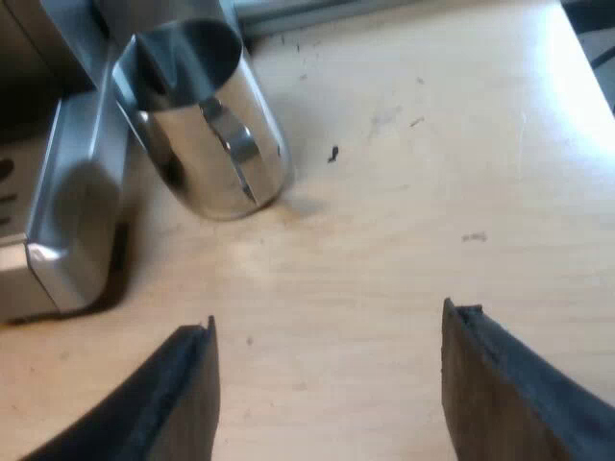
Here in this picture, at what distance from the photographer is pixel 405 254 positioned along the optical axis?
0.31 metres

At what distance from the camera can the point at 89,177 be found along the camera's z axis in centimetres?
32.4

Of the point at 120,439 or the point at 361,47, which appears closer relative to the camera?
the point at 120,439

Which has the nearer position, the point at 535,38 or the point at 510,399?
the point at 510,399

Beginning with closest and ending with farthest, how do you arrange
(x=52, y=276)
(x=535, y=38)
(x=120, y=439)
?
(x=120, y=439) → (x=52, y=276) → (x=535, y=38)

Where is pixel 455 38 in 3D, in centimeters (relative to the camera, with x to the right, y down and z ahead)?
(9.4, -13.6, 39.8)

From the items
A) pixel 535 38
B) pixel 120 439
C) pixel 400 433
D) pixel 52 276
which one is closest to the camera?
pixel 120 439

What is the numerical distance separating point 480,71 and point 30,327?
313mm

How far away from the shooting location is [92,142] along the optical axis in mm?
335

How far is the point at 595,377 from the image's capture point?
0.25 m

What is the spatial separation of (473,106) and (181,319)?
0.703 ft

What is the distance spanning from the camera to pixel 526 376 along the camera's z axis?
0.09 metres

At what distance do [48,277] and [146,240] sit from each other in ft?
0.23

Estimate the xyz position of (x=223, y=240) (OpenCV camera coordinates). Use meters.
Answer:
(-0.054, 0.000, 0.344)

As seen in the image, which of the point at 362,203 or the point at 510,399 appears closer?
the point at 510,399

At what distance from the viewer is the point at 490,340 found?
0.339 feet

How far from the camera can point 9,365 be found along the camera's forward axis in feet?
1.07

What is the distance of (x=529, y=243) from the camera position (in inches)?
11.74

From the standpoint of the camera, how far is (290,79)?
412 mm

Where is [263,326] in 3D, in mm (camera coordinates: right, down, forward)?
(-27, 44, 305)

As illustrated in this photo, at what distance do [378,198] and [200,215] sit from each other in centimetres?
10.7

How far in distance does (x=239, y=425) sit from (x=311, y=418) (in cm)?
3.5
